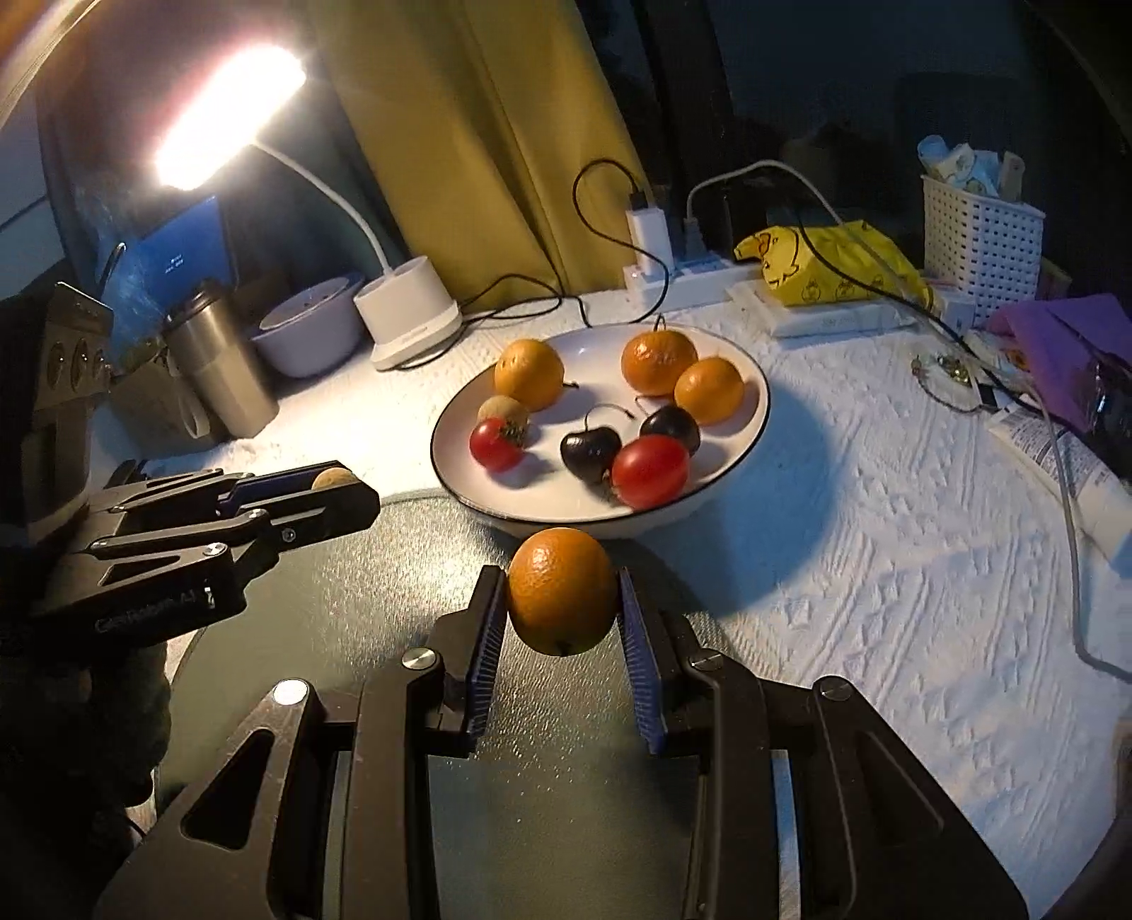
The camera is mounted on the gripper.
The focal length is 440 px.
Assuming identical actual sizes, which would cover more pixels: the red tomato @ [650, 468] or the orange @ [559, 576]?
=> the orange
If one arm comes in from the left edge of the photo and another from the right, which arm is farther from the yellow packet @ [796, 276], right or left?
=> left
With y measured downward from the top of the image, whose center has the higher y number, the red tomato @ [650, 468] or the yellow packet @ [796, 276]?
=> the red tomato
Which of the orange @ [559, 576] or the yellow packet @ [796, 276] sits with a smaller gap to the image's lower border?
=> the orange
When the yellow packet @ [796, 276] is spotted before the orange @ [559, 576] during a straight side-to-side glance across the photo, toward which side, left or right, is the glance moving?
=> left
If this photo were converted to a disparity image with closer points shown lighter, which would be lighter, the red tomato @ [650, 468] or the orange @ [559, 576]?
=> the orange
